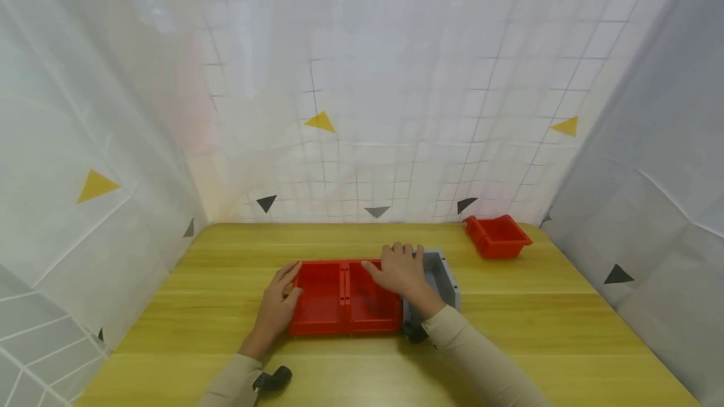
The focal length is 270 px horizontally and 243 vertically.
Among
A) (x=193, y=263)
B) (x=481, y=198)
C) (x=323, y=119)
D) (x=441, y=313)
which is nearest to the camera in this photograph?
(x=441, y=313)

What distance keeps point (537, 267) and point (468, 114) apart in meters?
0.453

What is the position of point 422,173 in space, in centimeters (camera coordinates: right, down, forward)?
(18.3, -9.3, 72.2)

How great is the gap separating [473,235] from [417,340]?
0.393m

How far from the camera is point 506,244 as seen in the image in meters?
0.663

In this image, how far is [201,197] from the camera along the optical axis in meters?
0.738

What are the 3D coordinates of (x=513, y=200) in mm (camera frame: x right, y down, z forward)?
(461, -14, 776)

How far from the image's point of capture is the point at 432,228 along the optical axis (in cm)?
81.7

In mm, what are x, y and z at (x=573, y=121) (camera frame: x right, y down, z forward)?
(507, -213, 620)

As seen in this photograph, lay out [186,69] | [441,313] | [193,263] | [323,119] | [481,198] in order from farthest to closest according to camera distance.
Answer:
1. [481,198]
2. [193,263]
3. [323,119]
4. [186,69]
5. [441,313]

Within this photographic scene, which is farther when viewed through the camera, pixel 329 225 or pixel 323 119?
pixel 329 225

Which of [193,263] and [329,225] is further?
[329,225]

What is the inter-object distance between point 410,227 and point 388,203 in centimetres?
11.5

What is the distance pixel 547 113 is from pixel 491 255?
0.390m

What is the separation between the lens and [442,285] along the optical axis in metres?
0.593

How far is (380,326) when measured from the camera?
1.654ft

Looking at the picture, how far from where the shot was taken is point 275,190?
759 millimetres

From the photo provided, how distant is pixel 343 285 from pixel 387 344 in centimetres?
14.6

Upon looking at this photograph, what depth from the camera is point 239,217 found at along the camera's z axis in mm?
810

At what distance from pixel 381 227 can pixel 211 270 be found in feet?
1.569

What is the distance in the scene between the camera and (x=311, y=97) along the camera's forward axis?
592 millimetres

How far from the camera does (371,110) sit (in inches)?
23.95
